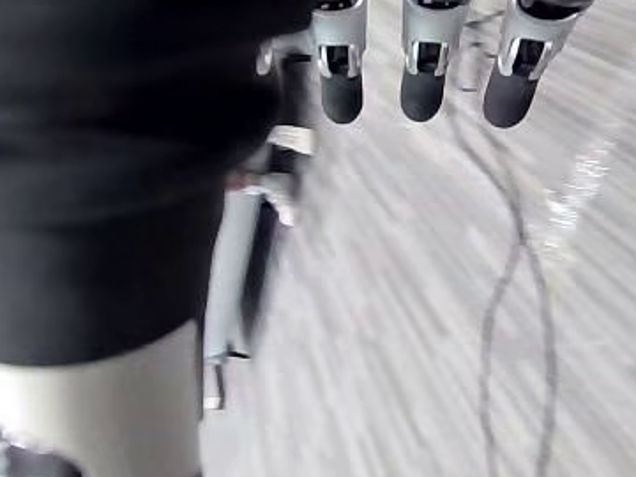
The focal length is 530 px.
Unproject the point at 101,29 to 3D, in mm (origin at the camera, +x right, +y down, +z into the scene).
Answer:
(-22, -21, 54)

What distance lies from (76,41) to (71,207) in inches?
0.85

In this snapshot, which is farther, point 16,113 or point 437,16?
point 437,16

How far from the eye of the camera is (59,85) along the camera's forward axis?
0.057m

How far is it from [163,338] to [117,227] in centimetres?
3.1

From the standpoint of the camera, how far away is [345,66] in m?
0.177

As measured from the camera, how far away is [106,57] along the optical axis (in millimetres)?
56

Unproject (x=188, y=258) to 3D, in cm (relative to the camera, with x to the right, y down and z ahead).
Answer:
(-2.1, 0.3, 8.8)

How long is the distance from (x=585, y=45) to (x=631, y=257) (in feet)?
1.144

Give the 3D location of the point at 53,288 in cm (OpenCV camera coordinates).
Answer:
(-3.7, 0.7, 7.6)

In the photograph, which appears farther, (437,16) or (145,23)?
(437,16)

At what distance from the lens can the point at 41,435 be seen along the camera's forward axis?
0.106 m

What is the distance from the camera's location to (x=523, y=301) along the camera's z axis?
35.84 inches

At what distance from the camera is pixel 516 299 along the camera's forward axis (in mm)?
931

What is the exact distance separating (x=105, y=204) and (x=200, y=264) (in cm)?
3.5

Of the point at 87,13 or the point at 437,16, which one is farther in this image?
the point at 437,16

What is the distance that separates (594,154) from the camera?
31.19 inches

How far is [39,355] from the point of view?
0.272 feet

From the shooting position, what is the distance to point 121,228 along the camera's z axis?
73 millimetres

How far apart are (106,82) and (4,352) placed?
0.164ft
